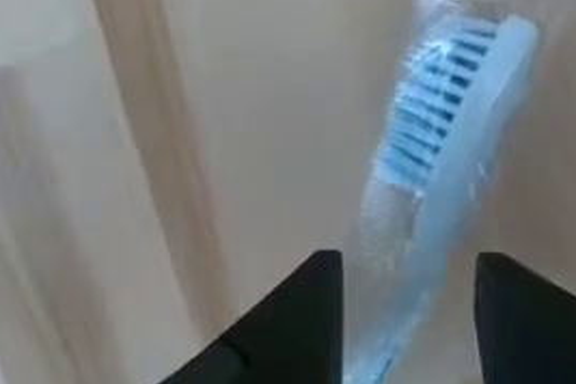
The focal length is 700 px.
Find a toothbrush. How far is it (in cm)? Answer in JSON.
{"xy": [469, 67], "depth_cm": 10.5}
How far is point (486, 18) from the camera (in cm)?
10.7
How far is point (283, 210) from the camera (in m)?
0.120
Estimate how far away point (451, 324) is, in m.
0.117
